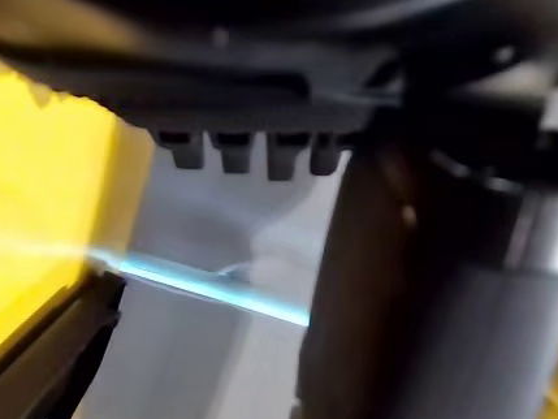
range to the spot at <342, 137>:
0.078 meters
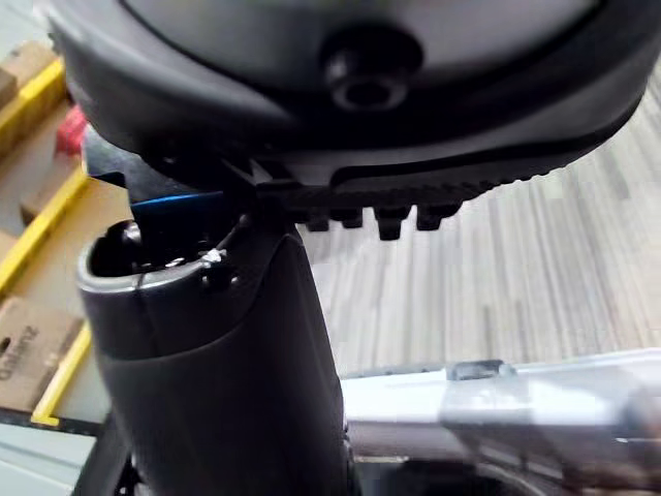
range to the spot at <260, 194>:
0.069 meters
